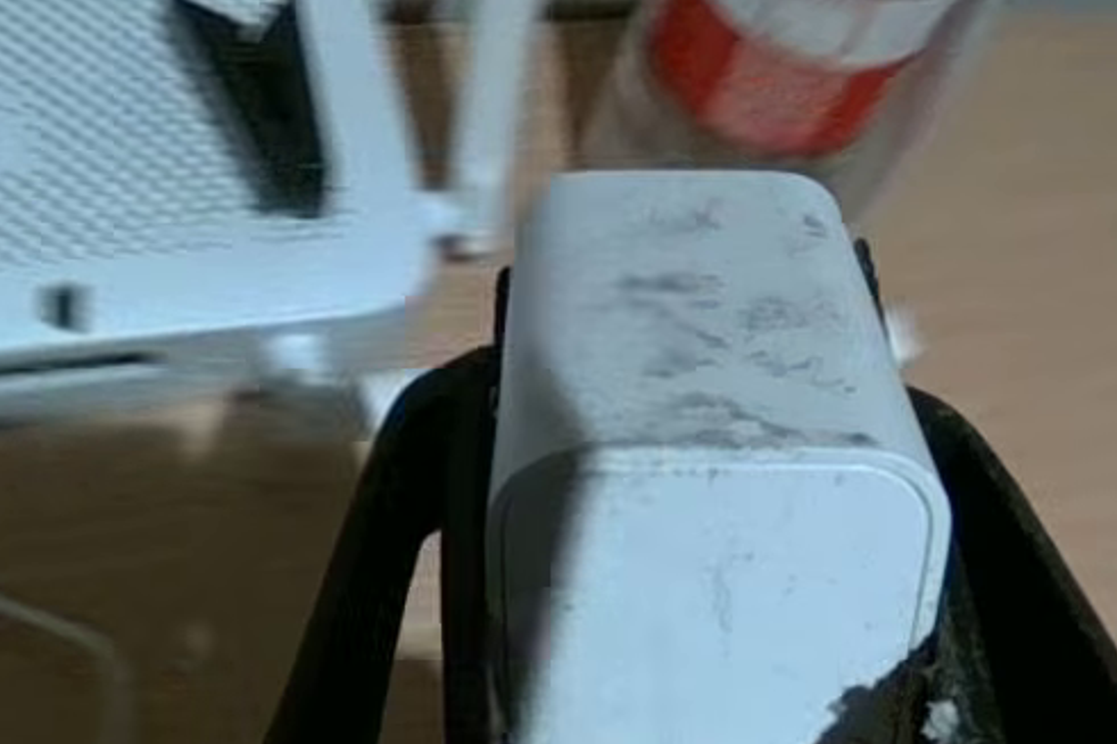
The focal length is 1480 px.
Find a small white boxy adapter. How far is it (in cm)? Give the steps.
Pixel: (713, 594)
Opposite edges: (492, 608), (940, 608)
Apparent size = 940 - 492 = 448 px
Real size: about 2.9 cm
Distance = focal length * real size / apparent size = 1480 * 2.9 / 448 = 9.6 cm
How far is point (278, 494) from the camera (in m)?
0.34
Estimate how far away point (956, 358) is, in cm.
40.4
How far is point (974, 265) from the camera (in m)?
0.42
